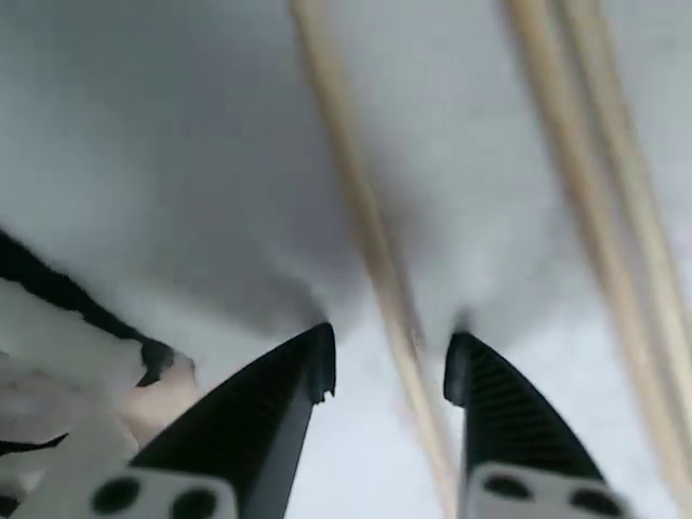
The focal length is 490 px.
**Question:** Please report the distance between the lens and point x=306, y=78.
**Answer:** About 11 cm

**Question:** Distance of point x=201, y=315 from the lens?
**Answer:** About 14 cm

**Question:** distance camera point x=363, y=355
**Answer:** About 14 cm

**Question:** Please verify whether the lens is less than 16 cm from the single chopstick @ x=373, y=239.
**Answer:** Yes

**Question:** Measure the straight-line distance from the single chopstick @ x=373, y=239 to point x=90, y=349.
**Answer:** About 9 cm

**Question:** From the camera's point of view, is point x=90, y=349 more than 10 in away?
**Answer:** No

